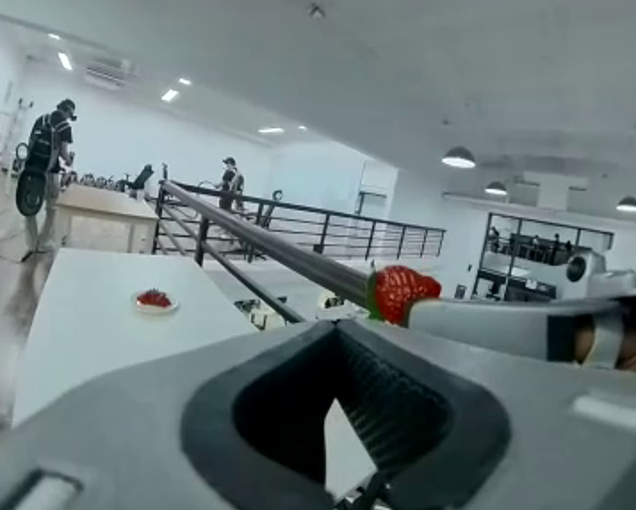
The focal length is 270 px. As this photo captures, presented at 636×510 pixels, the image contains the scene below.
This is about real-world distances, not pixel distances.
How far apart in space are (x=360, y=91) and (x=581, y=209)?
600.4 centimetres

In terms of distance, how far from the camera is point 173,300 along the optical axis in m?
0.836

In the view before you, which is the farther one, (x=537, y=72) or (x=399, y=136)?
(x=399, y=136)

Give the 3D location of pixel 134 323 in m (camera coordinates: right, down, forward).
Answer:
(-0.497, 0.204, 0.676)

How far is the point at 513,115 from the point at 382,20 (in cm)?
305.5

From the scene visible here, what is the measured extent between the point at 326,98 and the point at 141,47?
249.8cm

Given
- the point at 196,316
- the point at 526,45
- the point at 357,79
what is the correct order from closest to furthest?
the point at 196,316
the point at 526,45
the point at 357,79

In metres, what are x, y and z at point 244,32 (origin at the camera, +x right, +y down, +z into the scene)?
(-0.901, -2.500, 2.386)

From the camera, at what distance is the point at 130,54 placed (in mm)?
1845

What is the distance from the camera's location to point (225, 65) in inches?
97.59

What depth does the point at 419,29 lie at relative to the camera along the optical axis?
96.37 inches

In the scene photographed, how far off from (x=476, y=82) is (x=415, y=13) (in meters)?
1.633

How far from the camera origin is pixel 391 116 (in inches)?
170.07

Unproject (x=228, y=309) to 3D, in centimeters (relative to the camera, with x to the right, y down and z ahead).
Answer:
(-29.9, 18.8, 90.7)

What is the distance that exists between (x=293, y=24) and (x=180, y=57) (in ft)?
4.897

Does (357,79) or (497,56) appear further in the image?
(357,79)

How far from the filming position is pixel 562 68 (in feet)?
7.341

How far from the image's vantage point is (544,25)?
5.707 ft

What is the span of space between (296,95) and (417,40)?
1.819 metres

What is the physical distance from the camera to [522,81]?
2.775 meters

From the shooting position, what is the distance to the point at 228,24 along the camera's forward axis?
7.341 ft

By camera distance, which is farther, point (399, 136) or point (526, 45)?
point (399, 136)

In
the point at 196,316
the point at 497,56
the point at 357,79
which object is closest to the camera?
the point at 196,316
